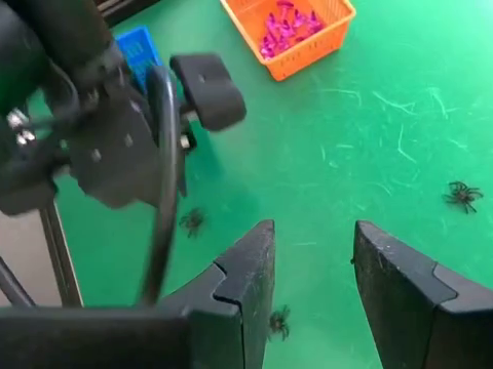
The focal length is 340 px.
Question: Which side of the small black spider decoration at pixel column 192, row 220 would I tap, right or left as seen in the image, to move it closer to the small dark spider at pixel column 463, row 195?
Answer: left

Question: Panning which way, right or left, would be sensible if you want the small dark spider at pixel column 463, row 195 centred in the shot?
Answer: right

